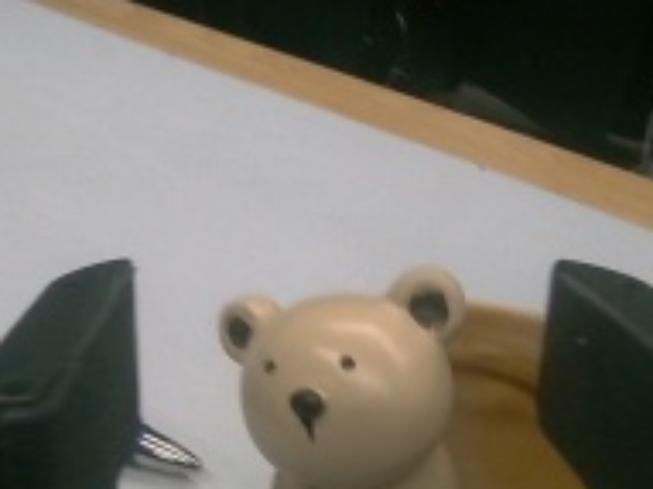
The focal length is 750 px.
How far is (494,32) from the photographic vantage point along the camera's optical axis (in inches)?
75.41

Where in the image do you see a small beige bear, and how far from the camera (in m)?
[343, 388], 0.087 m

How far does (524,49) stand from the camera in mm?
1847

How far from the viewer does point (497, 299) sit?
27.9cm

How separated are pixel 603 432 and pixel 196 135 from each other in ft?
0.986

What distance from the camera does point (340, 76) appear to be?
0.495 meters

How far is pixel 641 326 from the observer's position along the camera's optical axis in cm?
7.9

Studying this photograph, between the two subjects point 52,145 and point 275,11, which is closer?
point 52,145

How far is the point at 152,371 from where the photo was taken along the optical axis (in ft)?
0.733

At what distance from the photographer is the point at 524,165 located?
0.418 metres

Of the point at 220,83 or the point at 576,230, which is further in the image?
the point at 220,83

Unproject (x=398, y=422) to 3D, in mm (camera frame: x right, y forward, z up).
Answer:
(8, 89, -21)

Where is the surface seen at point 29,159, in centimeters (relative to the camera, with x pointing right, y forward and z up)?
(-13.3, 32.1, 3.8)

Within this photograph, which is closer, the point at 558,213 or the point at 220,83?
the point at 558,213

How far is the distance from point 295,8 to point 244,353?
1.459 metres

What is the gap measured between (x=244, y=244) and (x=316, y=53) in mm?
1312

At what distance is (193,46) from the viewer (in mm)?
513

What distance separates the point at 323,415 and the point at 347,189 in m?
0.250
